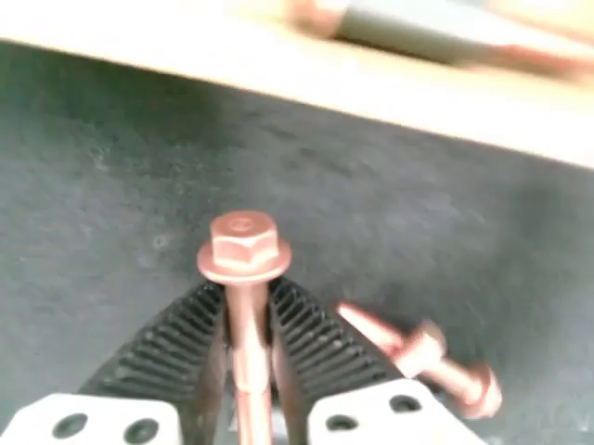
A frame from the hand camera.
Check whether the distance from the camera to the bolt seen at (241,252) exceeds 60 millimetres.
yes
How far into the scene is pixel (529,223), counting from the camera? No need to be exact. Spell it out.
one hundred twenty millimetres
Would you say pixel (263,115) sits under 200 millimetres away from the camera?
yes
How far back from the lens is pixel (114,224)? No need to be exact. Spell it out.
one hundred forty millimetres
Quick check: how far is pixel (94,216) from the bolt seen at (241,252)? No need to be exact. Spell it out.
sixty-six millimetres
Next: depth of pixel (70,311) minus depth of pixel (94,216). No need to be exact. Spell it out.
thirty-three millimetres
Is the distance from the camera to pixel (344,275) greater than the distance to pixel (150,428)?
yes
